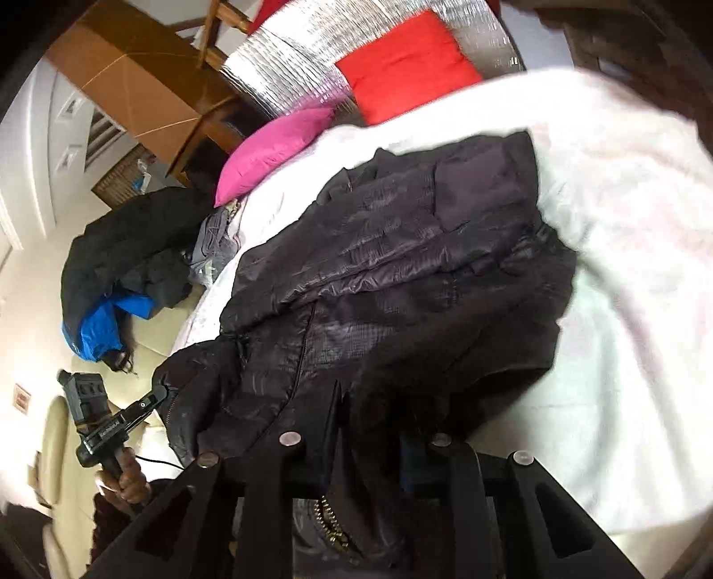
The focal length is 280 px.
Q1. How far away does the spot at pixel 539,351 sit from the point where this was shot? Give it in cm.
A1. 15 centimetres

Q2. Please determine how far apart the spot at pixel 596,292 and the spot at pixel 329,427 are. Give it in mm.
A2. 197 millimetres

